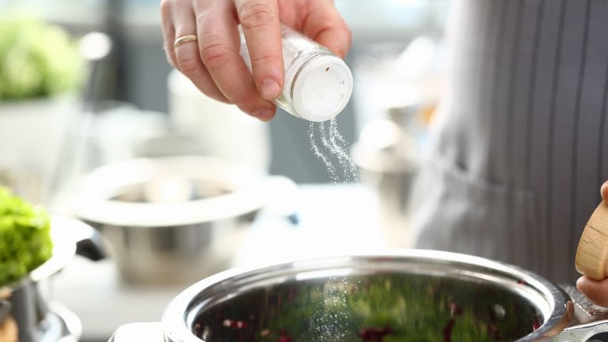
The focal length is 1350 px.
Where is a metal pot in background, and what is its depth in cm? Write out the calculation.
Position in the image: (173, 214)
Edge pixels: (78, 217), (290, 181)
Size in the image = sqrt((290 - 78)**2 + (217 - 181)**2) = 215 px
Physical size ~ 24.7 cm
Distance from the camera = focal length * physical size / size in the image = 1350 * 24.7 / 215 = 155.1 cm
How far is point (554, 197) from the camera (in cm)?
117.4
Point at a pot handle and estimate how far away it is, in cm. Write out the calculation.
Position in the image: (84, 238)
Edge pixels: (54, 216), (105, 257)
Size in the image = sqrt((105 - 54)**2 + (257 - 216)**2) = 65 px
Physical size ~ 5.2 cm
Distance from the camera = focal length * physical size / size in the image = 1350 * 5.2 / 65 = 108.0 cm
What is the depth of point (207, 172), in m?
1.667
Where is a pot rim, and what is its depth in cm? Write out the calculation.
Position in the image: (169, 211)
Edge pixels: (76, 197), (265, 184)
Size in the image = sqrt((265 - 76)**2 + (197 - 184)**2) = 189 px
Physical size ~ 22.2 cm
Distance from the camera = focal length * physical size / size in the image = 1350 * 22.2 / 189 = 158.6 cm
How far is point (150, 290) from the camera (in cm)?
158.2
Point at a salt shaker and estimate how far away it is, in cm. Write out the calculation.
Position in the image: (309, 78)
Edge pixels: (242, 30), (341, 110)
Size in the image = sqrt((341 - 242)**2 + (110 - 30)**2) = 127 px
Physical size ~ 8.5 cm
Distance from the camera = focal length * physical size / size in the image = 1350 * 8.5 / 127 = 90.4 cm
